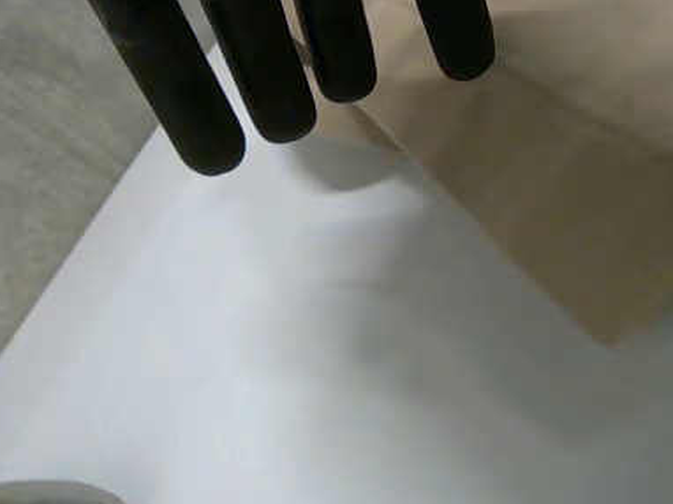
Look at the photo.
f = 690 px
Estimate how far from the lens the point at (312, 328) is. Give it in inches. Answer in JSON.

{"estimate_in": 8.7}

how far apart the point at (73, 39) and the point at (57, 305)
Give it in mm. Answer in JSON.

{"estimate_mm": 209}

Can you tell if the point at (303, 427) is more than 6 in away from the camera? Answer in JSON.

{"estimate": true}

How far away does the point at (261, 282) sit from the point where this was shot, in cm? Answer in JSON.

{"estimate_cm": 26.4}

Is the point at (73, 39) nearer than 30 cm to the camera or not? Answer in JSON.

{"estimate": false}

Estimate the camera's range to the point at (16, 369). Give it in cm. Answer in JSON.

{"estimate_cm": 45.6}

